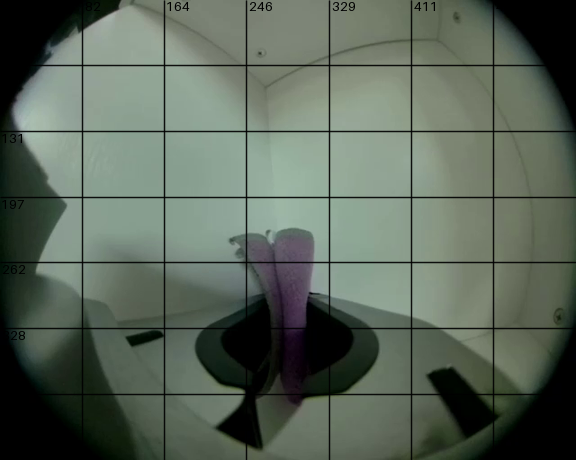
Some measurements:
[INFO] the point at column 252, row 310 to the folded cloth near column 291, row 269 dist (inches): 1.4
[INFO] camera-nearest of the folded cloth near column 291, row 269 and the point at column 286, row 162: folded cloth near column 291, row 269
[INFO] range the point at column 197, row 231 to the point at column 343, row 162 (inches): 6.0
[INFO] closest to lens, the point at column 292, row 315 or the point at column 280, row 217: point at column 292, row 315
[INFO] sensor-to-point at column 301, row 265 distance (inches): 3.6
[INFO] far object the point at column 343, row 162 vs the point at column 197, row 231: point at column 343, row 162
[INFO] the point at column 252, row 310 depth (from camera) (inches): 2.8
